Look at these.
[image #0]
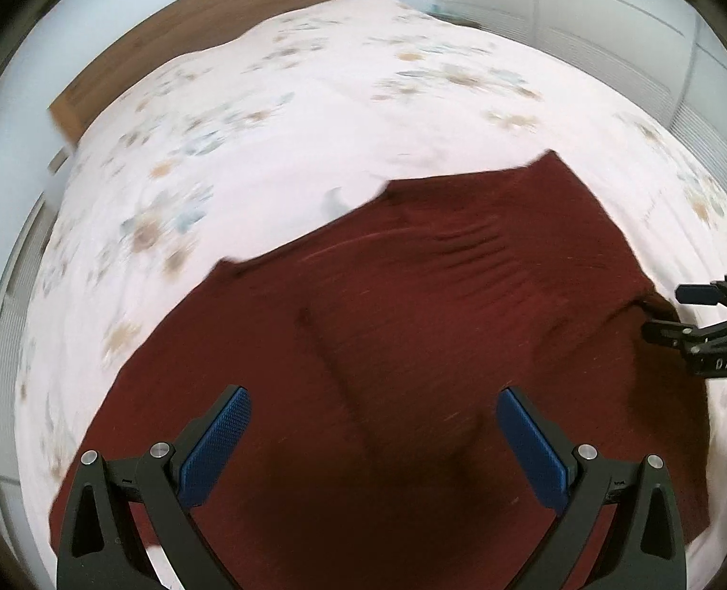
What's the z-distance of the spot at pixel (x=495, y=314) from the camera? 20.4cm.
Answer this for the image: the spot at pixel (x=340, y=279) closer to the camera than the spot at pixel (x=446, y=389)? No.
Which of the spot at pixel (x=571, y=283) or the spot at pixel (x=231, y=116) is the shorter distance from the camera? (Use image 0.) The spot at pixel (x=571, y=283).
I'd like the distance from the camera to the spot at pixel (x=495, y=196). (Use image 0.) 24.5cm.
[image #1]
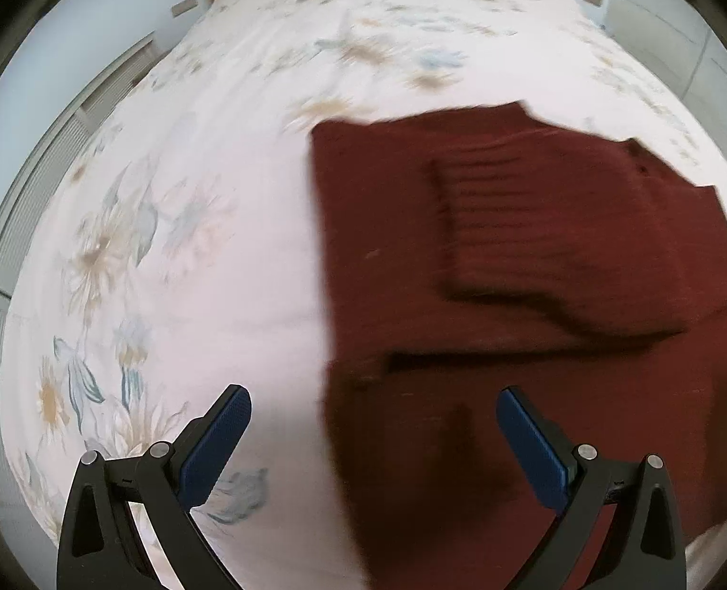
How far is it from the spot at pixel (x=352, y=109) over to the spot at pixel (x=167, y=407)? 28.3cm.
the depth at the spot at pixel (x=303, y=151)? 21.5cm.
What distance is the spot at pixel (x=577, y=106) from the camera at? 23.0cm.
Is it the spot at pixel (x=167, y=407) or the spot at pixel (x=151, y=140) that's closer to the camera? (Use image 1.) The spot at pixel (x=167, y=407).
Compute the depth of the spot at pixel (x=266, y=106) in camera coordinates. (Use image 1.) 25.2cm.
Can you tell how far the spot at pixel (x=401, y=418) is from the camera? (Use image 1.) 13.3cm.
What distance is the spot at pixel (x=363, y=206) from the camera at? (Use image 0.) 27.4cm.
